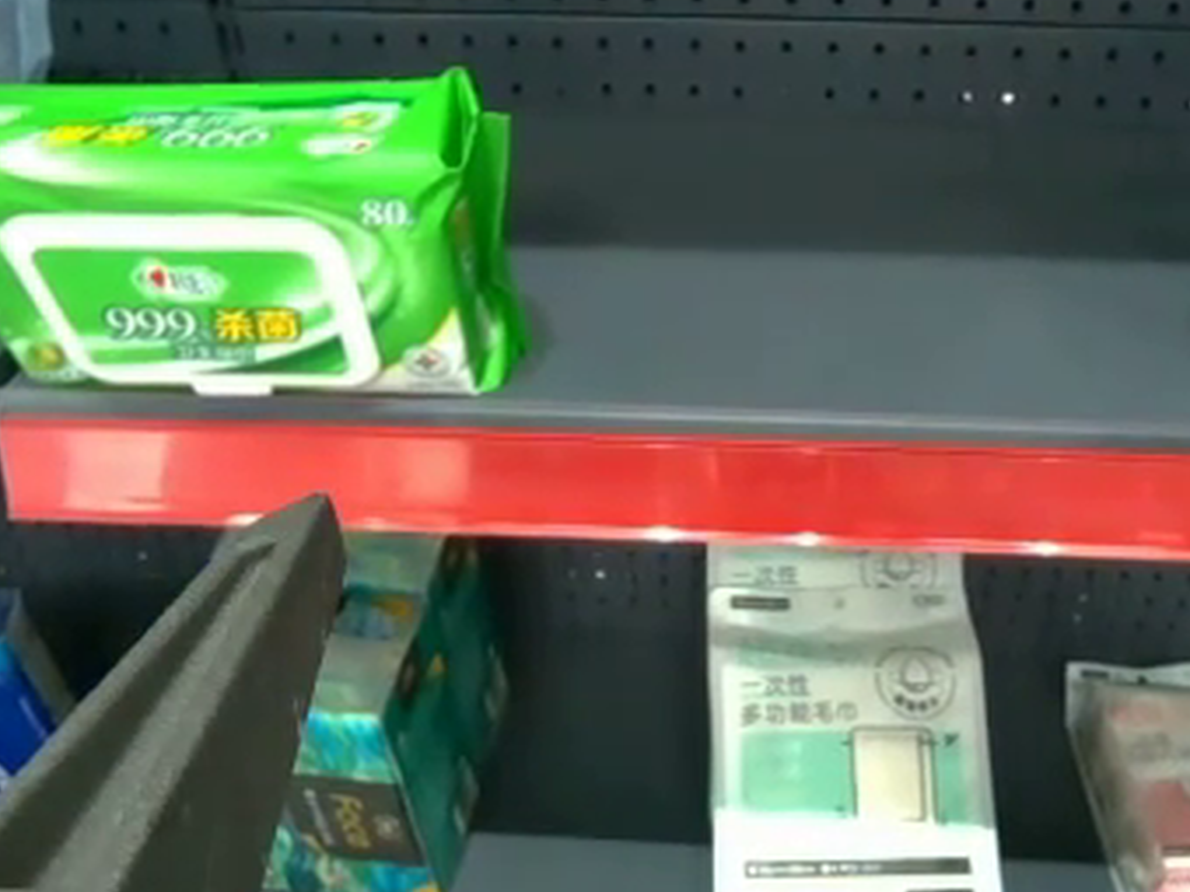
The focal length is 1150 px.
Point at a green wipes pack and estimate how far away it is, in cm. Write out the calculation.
Position in the image: (229, 239)
Opposite edges: (191, 85), (200, 389)
Span in pixels = sqrt((200 - 191)^2 + (389 - 85)^2) = 304 px
Actual span: about 10.4 cm
Depth = focal length * actual span / span in pixels = 1150 * 10.4 / 304 = 39.3 cm
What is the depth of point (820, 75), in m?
0.62
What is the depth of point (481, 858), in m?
0.76
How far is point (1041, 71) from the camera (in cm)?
61.2
